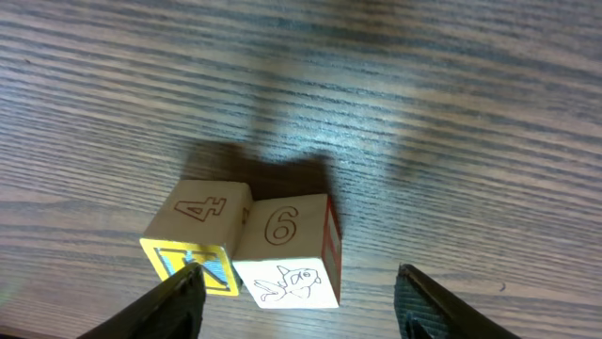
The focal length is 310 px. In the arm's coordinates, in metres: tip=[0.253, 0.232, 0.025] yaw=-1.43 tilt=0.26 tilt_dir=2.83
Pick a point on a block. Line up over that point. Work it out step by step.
Block: at (193, 234)
Going straight down, the gripper lands at: (298, 272)
Gap right in the picture ≈ -0.035 m
Gap up in the picture ≈ 0.009 m
Picture right, in the arm's axes = (cos(yaw), sin(yaw)) = (cos(-1.43), sin(-1.43)) = (0.140, -0.990)
Picture up, in the arm's axes = (-sin(yaw), cos(yaw)) = (0.990, 0.140)
Move = gap right × picture right + gap up × picture up = -0.035 × (0.140, -0.990) + 0.009 × (0.990, 0.140) = (0.004, 0.036) m
Goal = tip + move = (0.253, 0.232) + (0.004, 0.036) = (0.257, 0.268) m
Distance to move = √(0.004² + 0.036²) = 0.036 m
Lined up already (within 0.02 m)? 0.036 ≥ 0.02, so no
